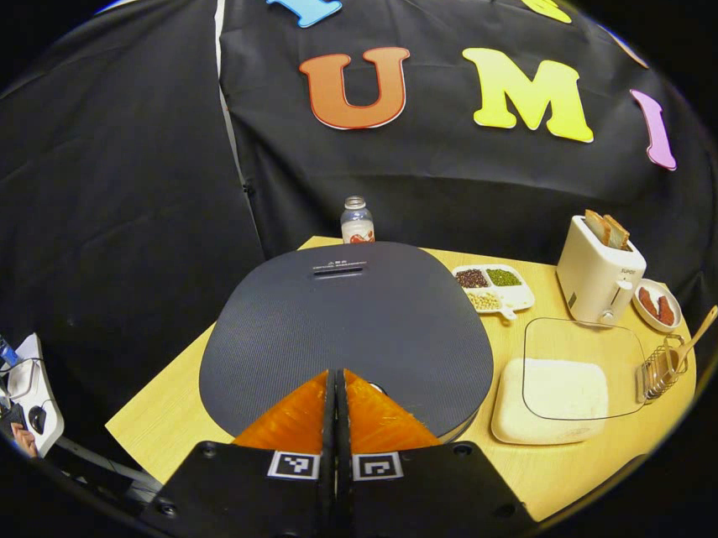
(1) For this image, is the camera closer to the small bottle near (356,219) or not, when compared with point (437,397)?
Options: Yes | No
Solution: No
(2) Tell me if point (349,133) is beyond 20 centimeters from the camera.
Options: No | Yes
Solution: Yes
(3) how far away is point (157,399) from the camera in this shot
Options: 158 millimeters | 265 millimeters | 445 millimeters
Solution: 265 millimeters
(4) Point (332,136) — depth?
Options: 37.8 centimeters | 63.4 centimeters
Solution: 63.4 centimeters
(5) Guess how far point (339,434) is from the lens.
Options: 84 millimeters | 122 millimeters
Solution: 84 millimeters
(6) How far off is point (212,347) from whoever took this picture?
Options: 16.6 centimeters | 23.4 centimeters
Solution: 16.6 centimeters
